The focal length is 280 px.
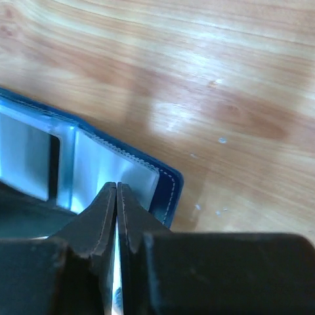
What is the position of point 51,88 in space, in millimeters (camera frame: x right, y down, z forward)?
(-66, -43, 167)

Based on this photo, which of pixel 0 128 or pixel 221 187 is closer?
pixel 221 187

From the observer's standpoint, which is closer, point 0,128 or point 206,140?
point 206,140

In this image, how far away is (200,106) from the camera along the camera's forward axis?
0.444 feet

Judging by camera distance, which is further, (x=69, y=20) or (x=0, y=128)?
(x=0, y=128)

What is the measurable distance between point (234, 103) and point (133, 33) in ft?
0.190

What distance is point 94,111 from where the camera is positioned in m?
0.160

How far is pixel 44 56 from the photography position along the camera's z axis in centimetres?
16.0

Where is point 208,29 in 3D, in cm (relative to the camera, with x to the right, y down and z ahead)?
(2.1, -5.4, 12.2)

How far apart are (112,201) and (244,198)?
67 millimetres

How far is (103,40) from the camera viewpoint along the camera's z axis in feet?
0.466

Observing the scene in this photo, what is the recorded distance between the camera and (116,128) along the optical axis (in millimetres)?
159

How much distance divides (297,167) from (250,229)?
0.040m

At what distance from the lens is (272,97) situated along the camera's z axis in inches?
4.83

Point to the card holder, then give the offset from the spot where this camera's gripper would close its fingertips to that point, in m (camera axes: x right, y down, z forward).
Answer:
(26, 147), offset (-0.067, -0.024, 0.044)

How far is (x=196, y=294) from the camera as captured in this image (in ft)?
0.101

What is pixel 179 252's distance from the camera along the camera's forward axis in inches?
1.32

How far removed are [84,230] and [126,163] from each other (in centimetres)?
8.4
